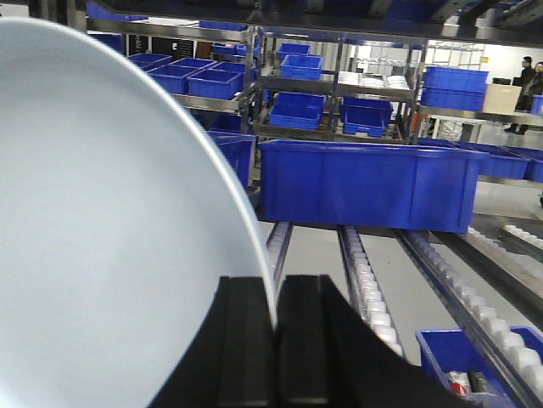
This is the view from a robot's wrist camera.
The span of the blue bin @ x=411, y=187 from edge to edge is 17 centimetres.
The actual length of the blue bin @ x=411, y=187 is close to 44 centimetres.
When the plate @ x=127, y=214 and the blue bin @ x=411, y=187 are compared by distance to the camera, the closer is the plate.
